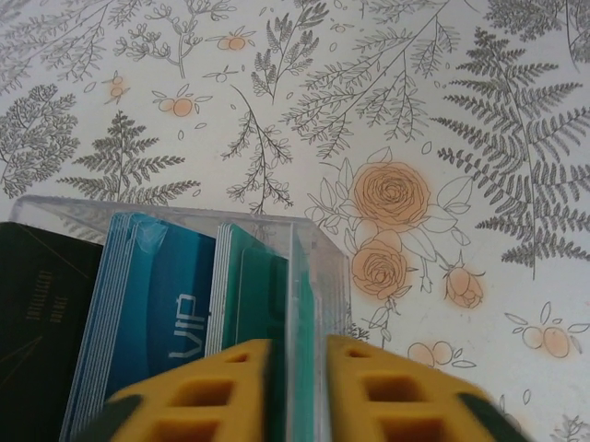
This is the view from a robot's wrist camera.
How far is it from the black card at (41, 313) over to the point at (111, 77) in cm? 16.8cm
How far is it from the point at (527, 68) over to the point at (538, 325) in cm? 15.5cm
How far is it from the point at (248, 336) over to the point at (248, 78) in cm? 16.1cm
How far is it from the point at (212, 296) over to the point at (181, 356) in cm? 2.2cm
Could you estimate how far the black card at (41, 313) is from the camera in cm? 10.6cm
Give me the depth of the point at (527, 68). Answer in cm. 22.0cm
